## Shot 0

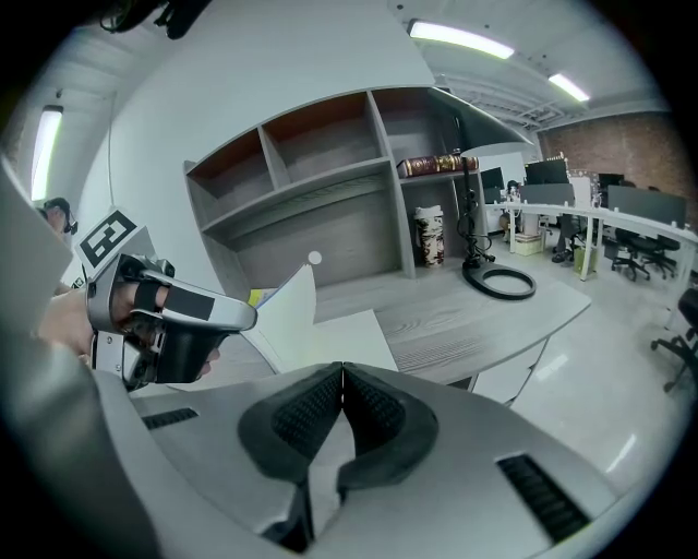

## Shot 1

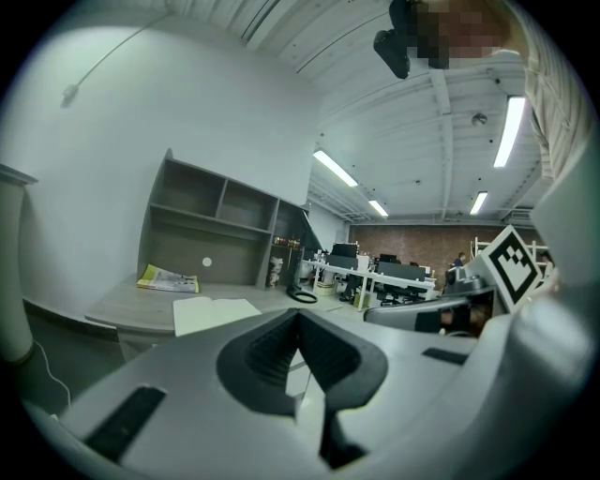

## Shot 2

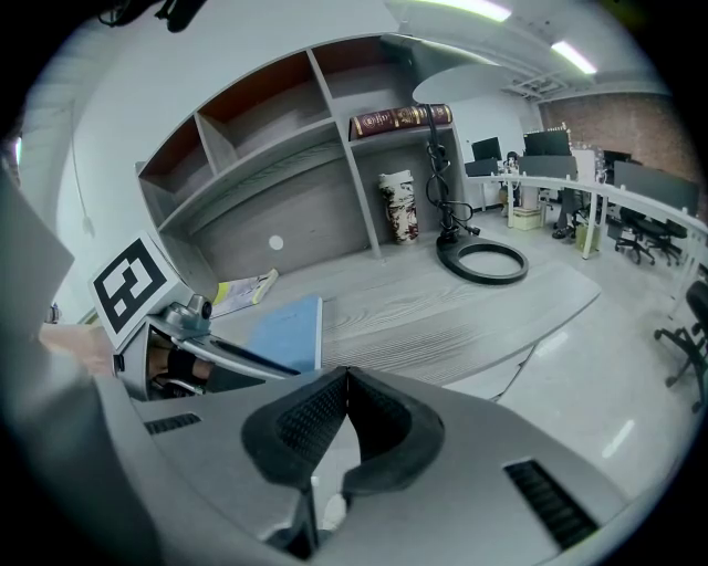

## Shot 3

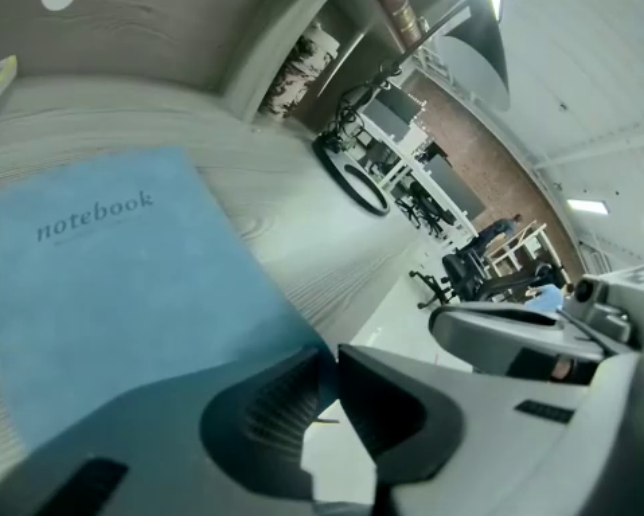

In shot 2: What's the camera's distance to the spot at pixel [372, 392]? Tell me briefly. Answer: It's 7.9 centimeters away.
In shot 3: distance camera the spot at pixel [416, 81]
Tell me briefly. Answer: Somewhere near 337.8 centimeters.
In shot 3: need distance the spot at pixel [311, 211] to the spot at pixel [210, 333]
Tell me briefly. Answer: That's roughly 16.4 centimeters.
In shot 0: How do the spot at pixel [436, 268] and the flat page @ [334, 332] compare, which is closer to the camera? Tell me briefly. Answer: The flat page @ [334, 332] sits closer.
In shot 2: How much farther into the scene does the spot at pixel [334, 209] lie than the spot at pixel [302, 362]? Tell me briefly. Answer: Estimated 27.1 centimeters.
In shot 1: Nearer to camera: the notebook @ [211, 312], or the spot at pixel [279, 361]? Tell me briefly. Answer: It's the spot at pixel [279, 361].
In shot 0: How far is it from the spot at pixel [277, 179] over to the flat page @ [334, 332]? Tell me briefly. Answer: They're about 41.4 centimeters apart.
